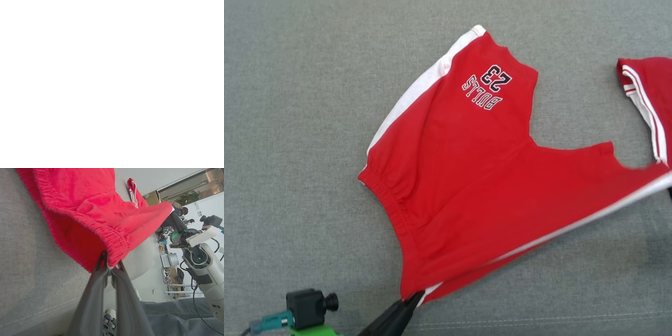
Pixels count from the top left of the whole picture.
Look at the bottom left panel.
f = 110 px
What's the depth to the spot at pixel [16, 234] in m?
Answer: Estimated at 0.10 meters.
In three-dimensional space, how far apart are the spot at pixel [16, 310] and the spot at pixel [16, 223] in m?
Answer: roughly 0.08 meters
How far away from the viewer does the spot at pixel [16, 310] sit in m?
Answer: Roughly 0.10 meters.
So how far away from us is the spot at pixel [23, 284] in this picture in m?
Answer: 0.10 meters, roughly.
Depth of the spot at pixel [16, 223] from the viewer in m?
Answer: Depth: 0.10 meters.
